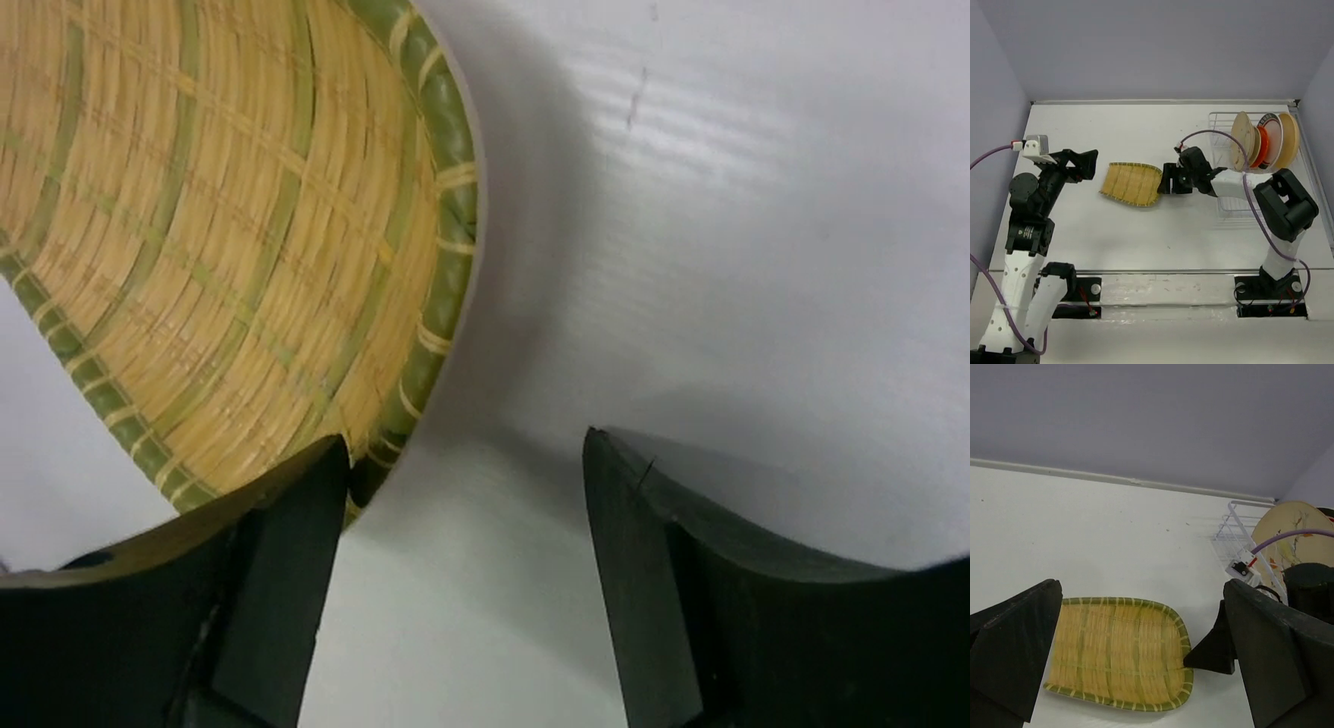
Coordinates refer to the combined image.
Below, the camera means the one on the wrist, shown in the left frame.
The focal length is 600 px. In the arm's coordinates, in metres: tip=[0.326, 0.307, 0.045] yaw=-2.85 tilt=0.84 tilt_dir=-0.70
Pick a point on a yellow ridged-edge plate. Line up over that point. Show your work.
Yellow ridged-edge plate: pixel (228, 258)
Spot straight below the gripper: (502, 428)
Offset right in the image ≈ -0.086 m
Offset up in the image ≈ 0.047 m
Image right, in the arm's axes = (cos(yaw), sin(yaw)) = (cos(-2.85), sin(-2.85)) = (-0.958, -0.287)
Image up, in the arm's axes = (-sin(yaw), cos(yaw)) = (0.287, -0.958)
Move = offset right × image right + offset up × image up = -0.086 × (-0.958, -0.287) + 0.047 × (0.287, -0.958) = (0.096, -0.020) m
Target = tip + move = (0.326, 0.307) + (0.096, -0.020) = (0.422, 0.287) m
Distance to move = √(0.096² + (-0.020)²) = 0.098 m
Already lined up (within 0.02 m)? 0.098 ≥ 0.02, so no
